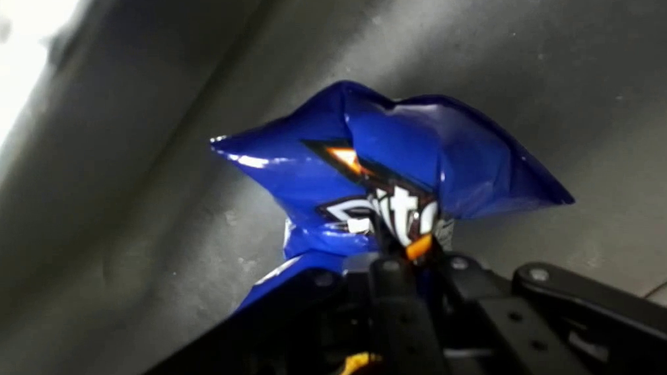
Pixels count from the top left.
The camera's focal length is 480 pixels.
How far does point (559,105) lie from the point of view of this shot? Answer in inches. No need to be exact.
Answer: About 8 in.
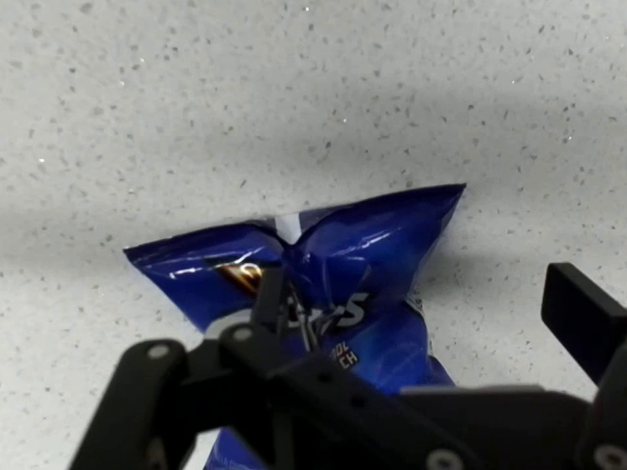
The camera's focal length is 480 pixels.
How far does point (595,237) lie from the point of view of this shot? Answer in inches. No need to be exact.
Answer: About 9 in.
